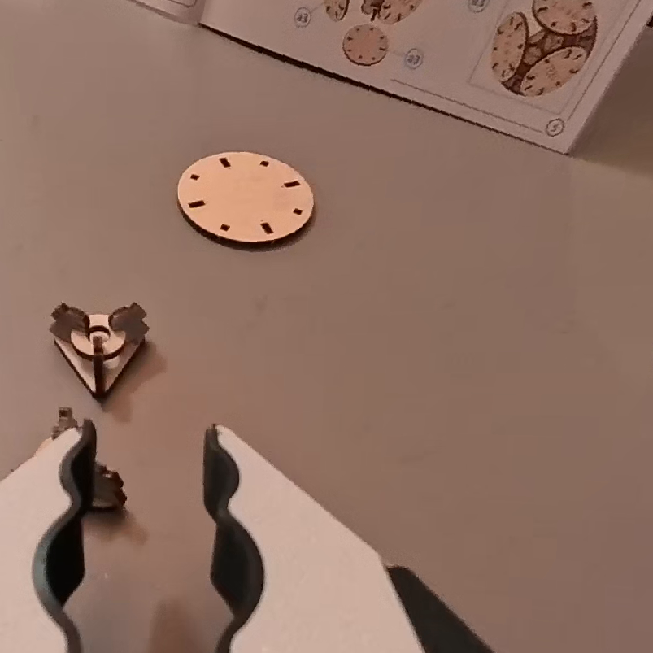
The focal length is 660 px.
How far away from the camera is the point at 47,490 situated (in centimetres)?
9.7

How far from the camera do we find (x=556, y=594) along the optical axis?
0.191 metres

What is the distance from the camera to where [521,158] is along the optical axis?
33.4cm

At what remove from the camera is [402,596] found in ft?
0.287

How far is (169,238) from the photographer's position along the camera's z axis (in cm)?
25.4

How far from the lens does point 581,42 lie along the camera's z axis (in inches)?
13.01

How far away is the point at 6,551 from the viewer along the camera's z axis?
0.267 feet

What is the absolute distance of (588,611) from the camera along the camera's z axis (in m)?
0.190

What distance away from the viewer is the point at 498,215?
30.4cm
